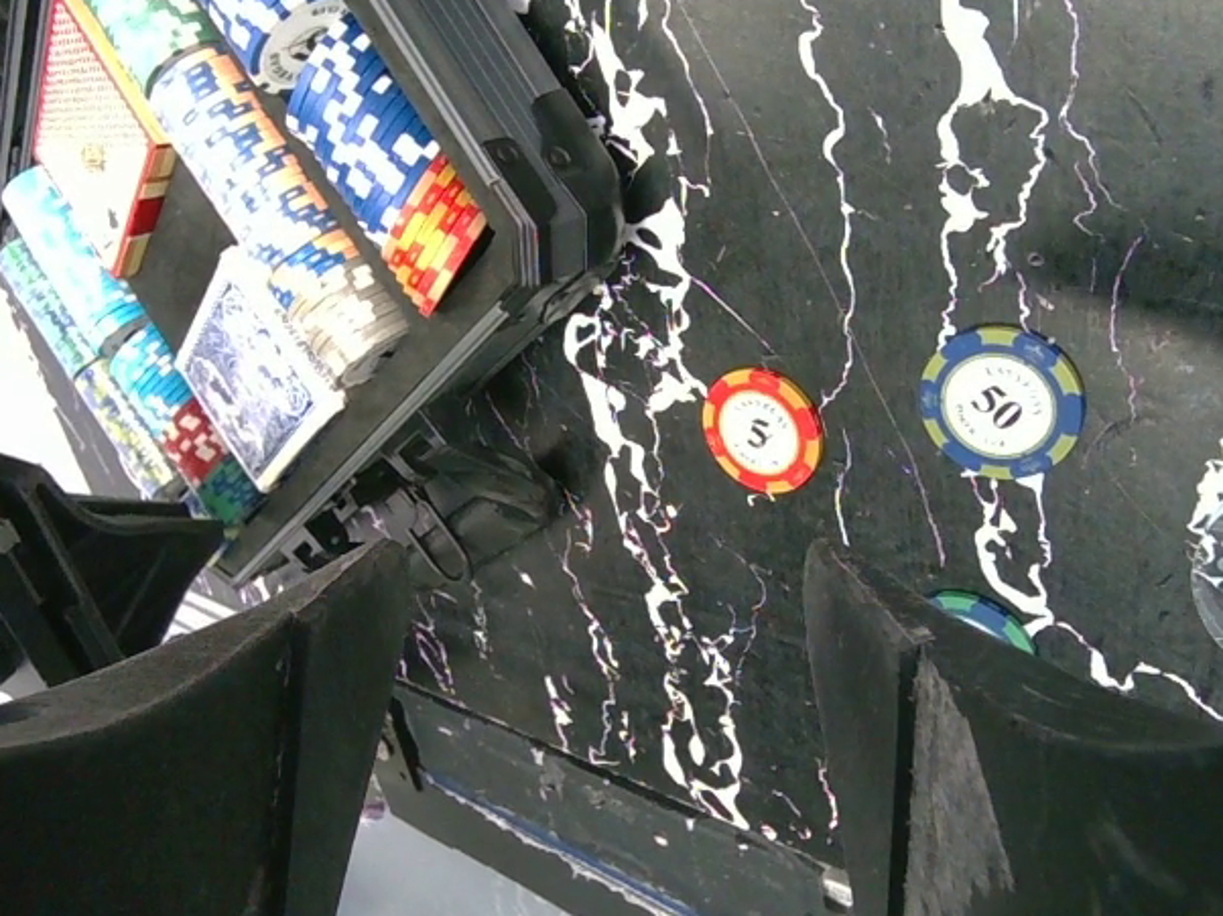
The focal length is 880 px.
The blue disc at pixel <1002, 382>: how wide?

3.9 cm.

